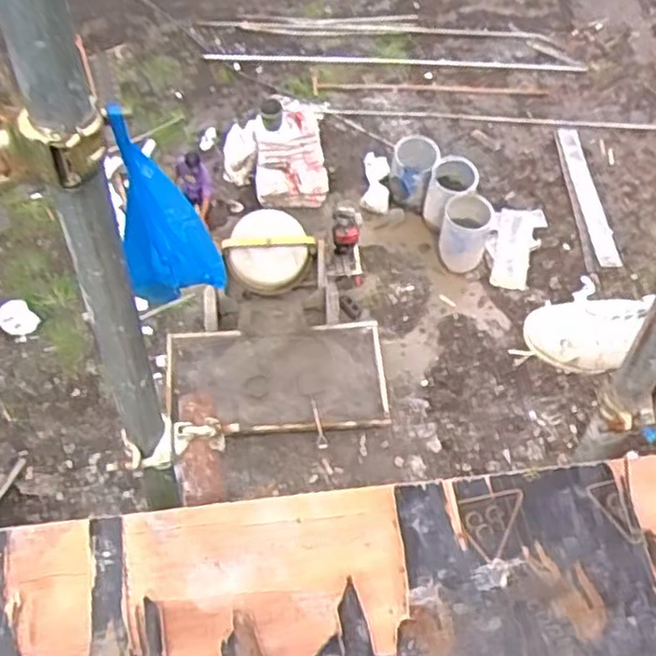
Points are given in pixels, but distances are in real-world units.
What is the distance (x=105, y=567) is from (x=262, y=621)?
17.1cm

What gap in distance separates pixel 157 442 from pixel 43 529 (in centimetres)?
15.6

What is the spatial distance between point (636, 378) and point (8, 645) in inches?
29.63

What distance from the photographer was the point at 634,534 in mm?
778

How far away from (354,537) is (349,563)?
0.092ft

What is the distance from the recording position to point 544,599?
74.3cm

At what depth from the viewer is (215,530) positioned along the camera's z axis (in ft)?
2.466

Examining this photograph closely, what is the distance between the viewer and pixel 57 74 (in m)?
0.488

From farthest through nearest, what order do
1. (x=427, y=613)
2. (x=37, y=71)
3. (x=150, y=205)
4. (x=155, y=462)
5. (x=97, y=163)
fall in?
(x=155, y=462), (x=427, y=613), (x=150, y=205), (x=97, y=163), (x=37, y=71)

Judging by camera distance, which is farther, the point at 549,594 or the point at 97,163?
the point at 549,594

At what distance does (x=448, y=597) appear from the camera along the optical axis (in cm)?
73.5

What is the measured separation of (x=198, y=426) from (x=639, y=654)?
0.535 metres

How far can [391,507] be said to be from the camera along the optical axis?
2.543 feet

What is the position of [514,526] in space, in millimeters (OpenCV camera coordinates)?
(205, 218, 775)

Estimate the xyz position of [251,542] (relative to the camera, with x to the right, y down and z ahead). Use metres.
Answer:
(-0.082, 0.228, 0.749)

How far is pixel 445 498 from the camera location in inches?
30.78

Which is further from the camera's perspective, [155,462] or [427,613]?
[155,462]

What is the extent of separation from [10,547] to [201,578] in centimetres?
20.2

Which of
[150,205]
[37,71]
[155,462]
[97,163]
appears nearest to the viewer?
[37,71]

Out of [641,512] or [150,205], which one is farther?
[641,512]

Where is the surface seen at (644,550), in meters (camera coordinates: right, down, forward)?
(0.346, 0.243, 0.774)

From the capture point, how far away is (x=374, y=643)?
705 millimetres

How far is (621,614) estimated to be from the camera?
742 mm
